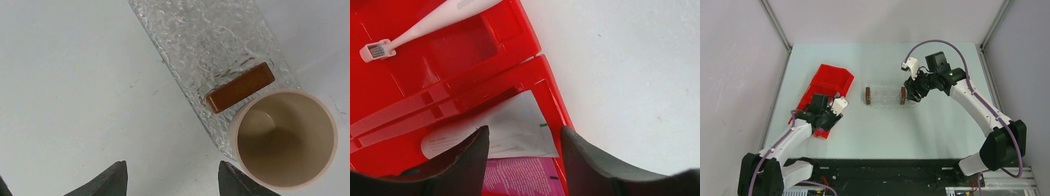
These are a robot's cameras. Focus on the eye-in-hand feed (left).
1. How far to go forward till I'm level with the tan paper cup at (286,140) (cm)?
Approx. 9.1 centimeters.
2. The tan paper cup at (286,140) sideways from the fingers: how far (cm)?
11.6 centimeters right.
